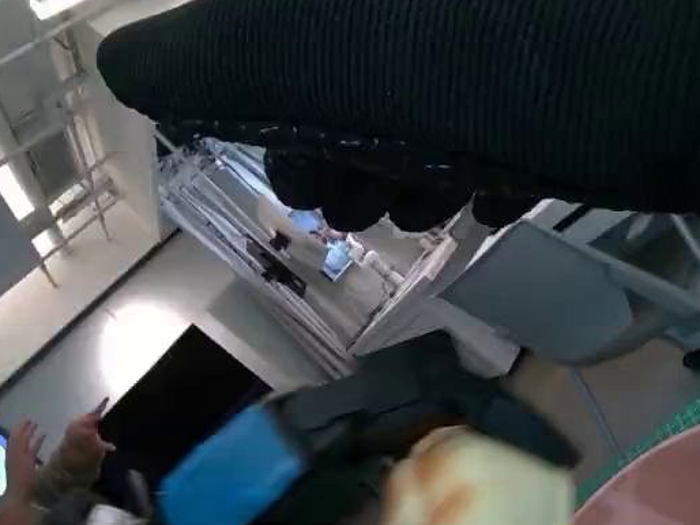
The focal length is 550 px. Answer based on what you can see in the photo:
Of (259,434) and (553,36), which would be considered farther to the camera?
(259,434)

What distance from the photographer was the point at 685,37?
0.222 feet

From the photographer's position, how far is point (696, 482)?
0.224 m

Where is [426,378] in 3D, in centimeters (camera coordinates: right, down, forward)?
(2.2, 3.4, 15.8)

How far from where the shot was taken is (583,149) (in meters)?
0.077

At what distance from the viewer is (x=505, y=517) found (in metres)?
0.124

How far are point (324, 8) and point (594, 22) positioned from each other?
0.039 m

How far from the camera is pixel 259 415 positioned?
14.8cm

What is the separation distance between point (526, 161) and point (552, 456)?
88 mm

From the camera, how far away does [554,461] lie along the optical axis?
136mm

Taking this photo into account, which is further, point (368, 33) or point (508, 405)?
point (508, 405)

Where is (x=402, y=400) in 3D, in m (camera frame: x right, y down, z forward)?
(0.015, 0.040, 0.156)

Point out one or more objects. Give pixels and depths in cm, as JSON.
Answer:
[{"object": "roll", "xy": [475, 514], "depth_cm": 12.6}, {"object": "glove", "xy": [493, 78], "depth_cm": 7.8}, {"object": "bowl", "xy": [697, 514], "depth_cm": 22.8}]

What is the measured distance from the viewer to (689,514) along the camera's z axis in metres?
0.230

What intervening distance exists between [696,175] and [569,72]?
2.2 cm

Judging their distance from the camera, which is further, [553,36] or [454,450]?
[454,450]

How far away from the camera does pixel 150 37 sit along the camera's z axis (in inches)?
3.90

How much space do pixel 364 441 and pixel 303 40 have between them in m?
0.109
